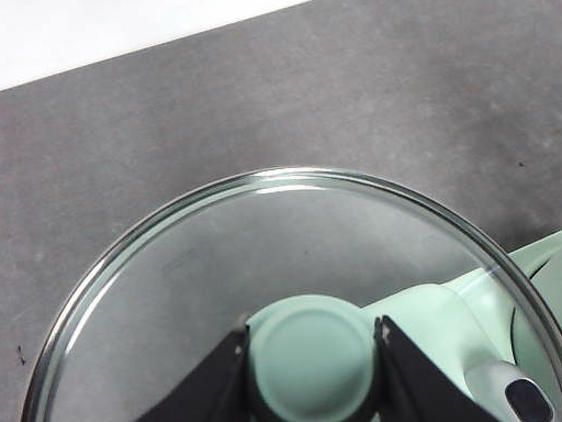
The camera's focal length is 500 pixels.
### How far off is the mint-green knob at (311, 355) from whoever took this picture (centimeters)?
10.3 centimeters

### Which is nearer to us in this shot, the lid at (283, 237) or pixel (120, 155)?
the lid at (283, 237)

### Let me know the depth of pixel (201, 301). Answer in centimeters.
39.3 centimeters

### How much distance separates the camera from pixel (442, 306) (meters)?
0.330 meters

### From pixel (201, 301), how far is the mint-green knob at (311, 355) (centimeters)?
30.1 centimeters

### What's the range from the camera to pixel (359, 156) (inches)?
18.6 inches

